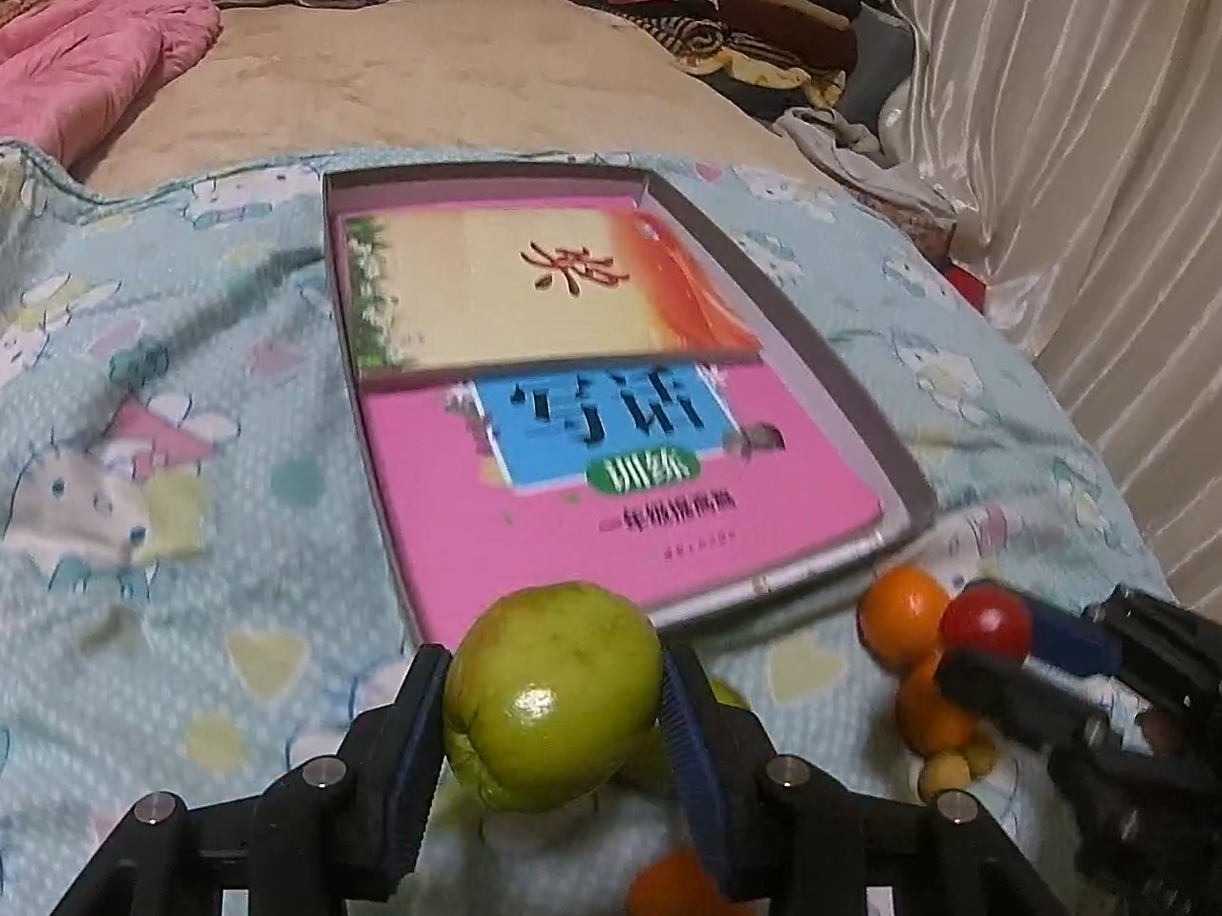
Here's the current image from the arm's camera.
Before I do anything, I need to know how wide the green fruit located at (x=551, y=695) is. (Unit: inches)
1.5 in
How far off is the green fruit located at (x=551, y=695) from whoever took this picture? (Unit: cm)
9.2 cm
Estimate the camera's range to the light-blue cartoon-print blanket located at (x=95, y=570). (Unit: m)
0.163 m
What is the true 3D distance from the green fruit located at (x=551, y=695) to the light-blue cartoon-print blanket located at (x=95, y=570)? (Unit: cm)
18.1 cm
